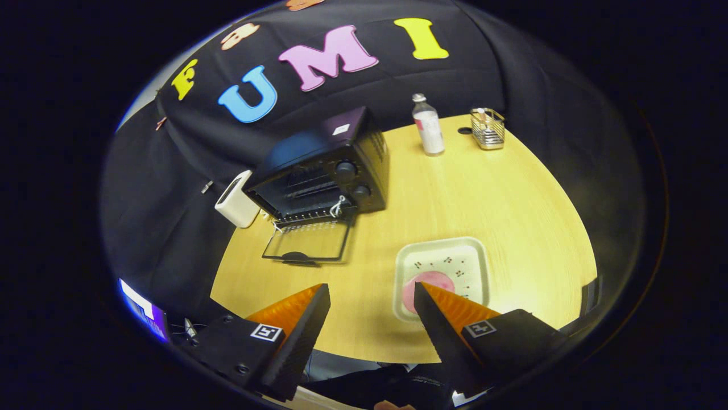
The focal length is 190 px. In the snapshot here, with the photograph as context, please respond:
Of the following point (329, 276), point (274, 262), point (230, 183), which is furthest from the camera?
point (230, 183)

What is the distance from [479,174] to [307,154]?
0.37 metres

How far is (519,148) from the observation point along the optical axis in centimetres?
35.0

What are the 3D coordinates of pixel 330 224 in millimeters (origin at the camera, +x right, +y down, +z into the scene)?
(-98, 33, 454)

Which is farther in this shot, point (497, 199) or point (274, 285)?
point (274, 285)

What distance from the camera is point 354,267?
0.34 metres

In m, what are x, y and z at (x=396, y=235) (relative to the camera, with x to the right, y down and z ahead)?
(0.052, 0.051, 0.355)

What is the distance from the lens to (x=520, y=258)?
215 millimetres

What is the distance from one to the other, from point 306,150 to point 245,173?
0.46 m

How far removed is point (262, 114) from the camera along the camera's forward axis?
2.140 ft

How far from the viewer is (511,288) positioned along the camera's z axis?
0.19 meters

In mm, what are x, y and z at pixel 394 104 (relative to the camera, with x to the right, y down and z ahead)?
(107, -519, 654)

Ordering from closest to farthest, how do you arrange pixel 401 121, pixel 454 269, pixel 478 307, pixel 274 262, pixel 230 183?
pixel 478 307 < pixel 454 269 < pixel 274 262 < pixel 401 121 < pixel 230 183

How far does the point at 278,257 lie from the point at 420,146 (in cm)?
54.6

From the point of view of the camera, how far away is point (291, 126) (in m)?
0.73

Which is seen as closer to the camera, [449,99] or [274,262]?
[274,262]

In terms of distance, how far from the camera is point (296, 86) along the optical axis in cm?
56.6

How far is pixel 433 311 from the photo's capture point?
0.10 m

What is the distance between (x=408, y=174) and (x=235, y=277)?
2.238ft

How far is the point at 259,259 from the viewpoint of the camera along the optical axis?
0.49 meters

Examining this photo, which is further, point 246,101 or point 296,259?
point 246,101

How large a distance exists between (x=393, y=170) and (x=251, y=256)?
562mm

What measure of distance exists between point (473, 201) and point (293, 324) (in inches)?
14.26
